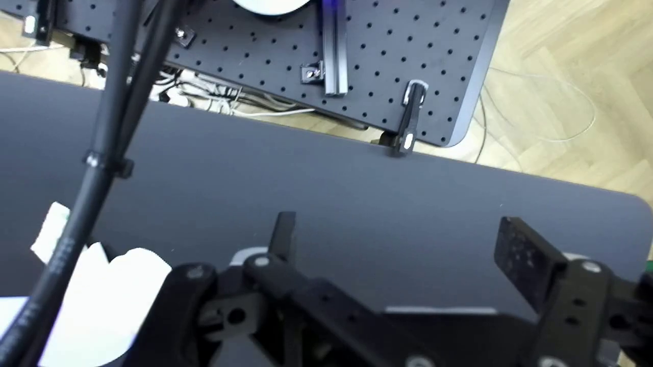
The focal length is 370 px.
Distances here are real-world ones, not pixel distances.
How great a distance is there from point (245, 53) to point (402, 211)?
1.075 feet

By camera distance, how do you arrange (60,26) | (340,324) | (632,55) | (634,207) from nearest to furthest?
(340,324) → (60,26) → (634,207) → (632,55)

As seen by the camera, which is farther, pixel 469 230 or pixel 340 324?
pixel 469 230

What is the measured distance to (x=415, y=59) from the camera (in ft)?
1.785

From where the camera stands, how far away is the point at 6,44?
3.833 feet

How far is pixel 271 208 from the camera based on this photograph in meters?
0.558

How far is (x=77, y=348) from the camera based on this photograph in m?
0.572

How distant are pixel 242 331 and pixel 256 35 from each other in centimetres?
49.8

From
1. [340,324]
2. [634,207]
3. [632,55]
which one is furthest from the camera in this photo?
[632,55]

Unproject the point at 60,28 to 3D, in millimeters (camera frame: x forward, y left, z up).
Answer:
(525, 375, 221)

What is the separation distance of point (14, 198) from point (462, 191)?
657mm

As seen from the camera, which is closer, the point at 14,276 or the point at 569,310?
the point at 569,310

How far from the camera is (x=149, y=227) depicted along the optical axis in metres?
0.554

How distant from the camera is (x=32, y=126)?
20.83 inches

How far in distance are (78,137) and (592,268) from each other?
2.010 feet

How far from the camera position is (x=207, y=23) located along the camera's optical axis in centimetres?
52.8

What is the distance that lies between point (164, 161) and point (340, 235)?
280mm

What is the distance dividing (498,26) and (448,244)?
331 mm

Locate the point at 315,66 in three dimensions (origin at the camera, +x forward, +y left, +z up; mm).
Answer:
(539, 19, 172)

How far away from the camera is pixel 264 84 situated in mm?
546

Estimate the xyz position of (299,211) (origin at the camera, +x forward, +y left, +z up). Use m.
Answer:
(0.561, 0.043, -0.040)

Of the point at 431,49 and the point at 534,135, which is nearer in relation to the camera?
the point at 431,49

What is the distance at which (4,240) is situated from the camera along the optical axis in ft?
1.796
